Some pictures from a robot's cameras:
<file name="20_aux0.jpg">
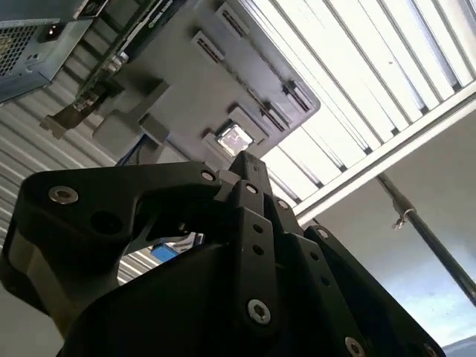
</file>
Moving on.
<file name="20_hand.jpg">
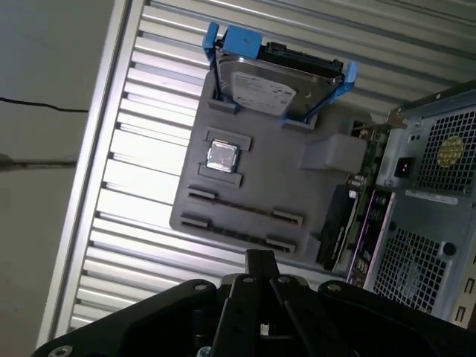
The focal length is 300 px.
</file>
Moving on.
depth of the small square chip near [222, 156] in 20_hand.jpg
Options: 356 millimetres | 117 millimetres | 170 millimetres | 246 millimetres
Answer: 356 millimetres
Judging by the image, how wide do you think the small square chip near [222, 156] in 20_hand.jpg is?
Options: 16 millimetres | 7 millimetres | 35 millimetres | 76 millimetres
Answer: 35 millimetres
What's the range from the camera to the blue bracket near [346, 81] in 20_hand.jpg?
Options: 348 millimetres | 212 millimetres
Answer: 212 millimetres
